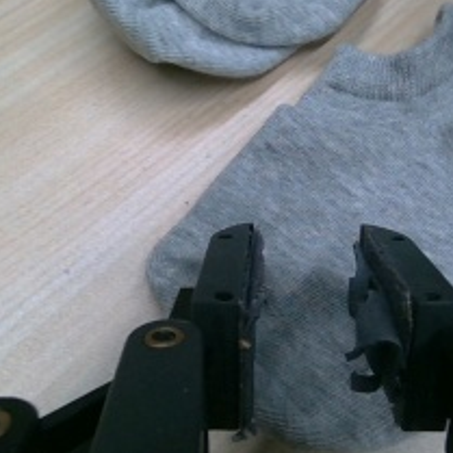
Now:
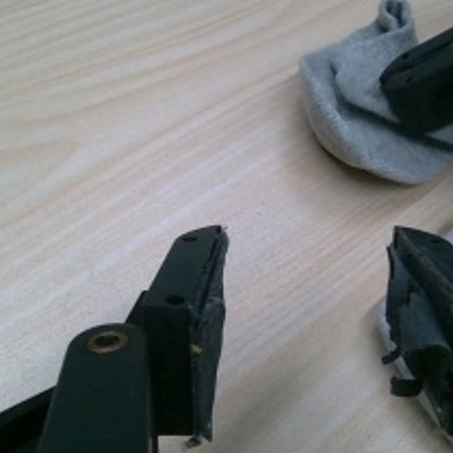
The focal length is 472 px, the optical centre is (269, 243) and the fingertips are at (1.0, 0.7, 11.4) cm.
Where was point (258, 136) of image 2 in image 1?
[43, 43]
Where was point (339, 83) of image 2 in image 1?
out of view
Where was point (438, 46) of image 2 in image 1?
out of view
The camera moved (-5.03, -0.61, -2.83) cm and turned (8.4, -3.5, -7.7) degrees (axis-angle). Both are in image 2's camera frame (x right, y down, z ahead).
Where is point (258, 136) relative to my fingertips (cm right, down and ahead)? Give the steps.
In image 1: (43, 43)
Lens distortion: small
Corrected for the turn = (43, 43) rotated by (-8.4, 3.5, 7.7) degrees = (110, 100)
Disparity in x = 110 - 258 = -148 px
Pixels from centre = 110 - 269 = -159 px
Depth = (focal length · move right - pixels from centre · move ahead) / disparity = (472 · (-5.03) - (-159) · (-2.83)) / (-148) = (-2374.16 - 449.97) / (-148) = -2824.13 / (-148) = 19.1 cm
Right of the camera = (x - centre x) · depth / focal length = (258 - 269) · 19.1 / 472 = -0.4 cm
Down from the camera = (y - centre y) · depth / focal length = (136 - 243) · 19.1 / 472 = -4.3 cm
From the fingertips = (right, down, depth) - fingertips = (-0.4, -4.3, 19.1) - (1.0, 0.7, 11.4) = (-1.4, -5.0, 7.7) cm
Would closing now pinch that exact spot? no
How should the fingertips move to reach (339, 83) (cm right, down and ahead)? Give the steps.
In image 1: out of view, so can't triangulate
Depth by eye ≈ 19.2 cm
Right of the camera = (x - centre x) · depth / focal length = (339 - 269) · 19.2 / 472 = 2.8 cm
Down from the camera = (y - centre y) · depth / focal length = (83 - 243) · 19.2 / 472 = -6.5 cm
From the fingertips = (right, down, depth) - fingertips = (2.8, -6.5, 19.2) - (1.0, 0.7, 11.4) = (1.8, -7.2, 7.8) cm
Would closing now pinch that exact spot? no
